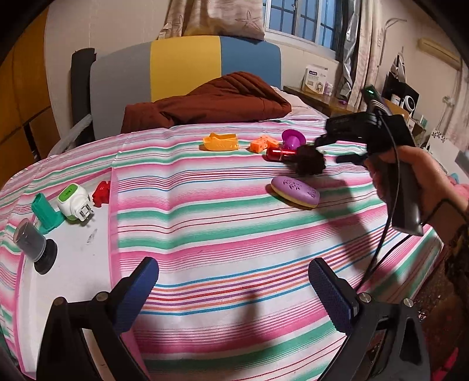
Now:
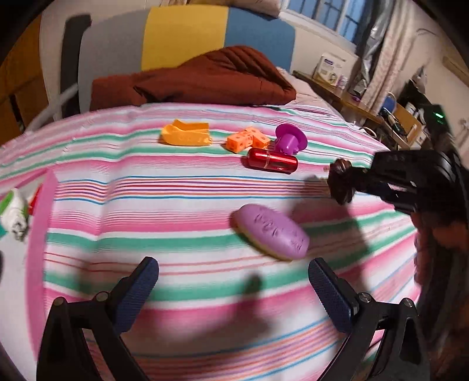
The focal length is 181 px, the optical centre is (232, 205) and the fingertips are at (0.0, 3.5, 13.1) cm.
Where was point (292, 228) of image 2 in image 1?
[308, 186]
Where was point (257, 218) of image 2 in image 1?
[284, 181]
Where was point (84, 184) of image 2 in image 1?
[146, 179]
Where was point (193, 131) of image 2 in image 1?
[226, 139]
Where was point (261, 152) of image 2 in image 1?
[276, 149]
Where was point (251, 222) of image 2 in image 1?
[282, 183]
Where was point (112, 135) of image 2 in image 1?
[156, 147]
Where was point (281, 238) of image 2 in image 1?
[303, 192]
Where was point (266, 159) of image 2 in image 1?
[280, 154]
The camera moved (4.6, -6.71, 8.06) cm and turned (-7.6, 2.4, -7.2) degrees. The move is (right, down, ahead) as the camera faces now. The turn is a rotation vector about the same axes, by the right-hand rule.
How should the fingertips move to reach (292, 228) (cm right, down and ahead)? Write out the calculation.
In image 1: (308, 186)
Lens distortion: small
With the camera's turn undone = (308, 186) rotated by (7.6, -2.4, 7.2) degrees = (304, 171)
Shift in y = 171 - 228 = -57 px
Pixels from centre = 171 - 205 = -34 px
Depth = (focal length * move down - pixels from centre * move ahead) / shift = (181 * (-6.71) - (-34) * 8.06) / (-57) = (-1214.51 - (-274.04)) / (-57) = -940.47 / (-57) = 16.5 cm
Right of the camera ~ 5.7 cm
Down from the camera ~ 2.2 cm
From the fingertips = (right, down, depth) - fingertips = (5.7, 2.2, 16.5) - (0.0, 3.5, 13.1) = (5.7, -1.3, 3.4) cm
Between the fingers? no
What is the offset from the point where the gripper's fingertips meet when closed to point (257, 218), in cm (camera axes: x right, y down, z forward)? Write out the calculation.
In image 1: (284, 181)
Lens distortion: small
With the camera's turn undone = (284, 181) rotated by (7.6, -2.4, 7.2) degrees = (281, 163)
Shift in y = 163 - 218 = -55 px
Pixels from centre = 163 - 205 = -42 px
Depth = (focal length * move down - pixels from centre * move ahead) / shift = (181 * (-6.71) - (-42) * 8.06) / (-55) = (-1214.51 - (-338.52)) / (-55) = -875.99 / (-55) = 15.9 cm
Right of the camera = (x - centre x) * depth / focal length = (257 - 232) * 15.9 / 181 = 2.2 cm
Down from the camera = (y - centre y) * depth / focal length = (218 - 205) * 15.9 / 181 = 1.1 cm
From the fingertips = (right, down, depth) - fingertips = (2.2, 1.1, 15.9) - (0.0, 3.5, 13.1) = (2.2, -2.4, 2.8) cm
Between the fingers? no
